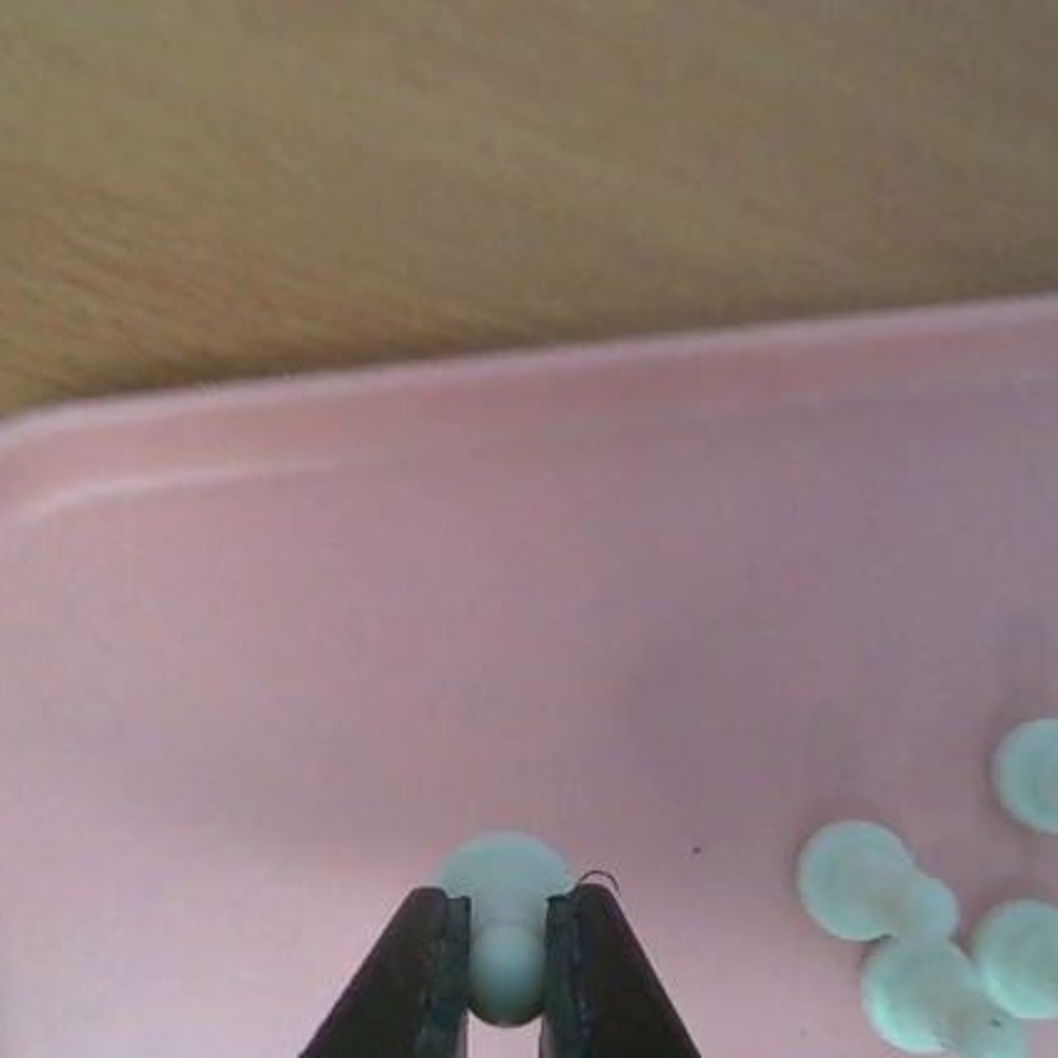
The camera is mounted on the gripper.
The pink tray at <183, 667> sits 13.4 centimeters from the camera.
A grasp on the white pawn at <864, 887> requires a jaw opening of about 1.5 centimeters.
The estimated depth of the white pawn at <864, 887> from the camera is 12.9 centimeters.
